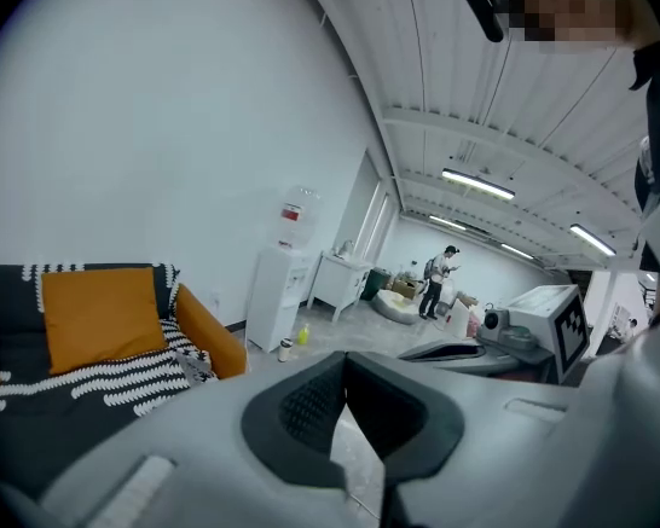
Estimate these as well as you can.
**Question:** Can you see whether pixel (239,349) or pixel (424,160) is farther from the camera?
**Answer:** pixel (424,160)

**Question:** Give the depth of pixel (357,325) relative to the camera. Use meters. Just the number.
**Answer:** 2.41

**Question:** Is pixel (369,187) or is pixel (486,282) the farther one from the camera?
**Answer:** pixel (486,282)

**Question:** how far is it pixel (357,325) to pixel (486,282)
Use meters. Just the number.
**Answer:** 4.23

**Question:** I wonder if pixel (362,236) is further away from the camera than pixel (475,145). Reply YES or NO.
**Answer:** YES

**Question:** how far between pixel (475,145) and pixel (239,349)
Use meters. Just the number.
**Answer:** 3.24

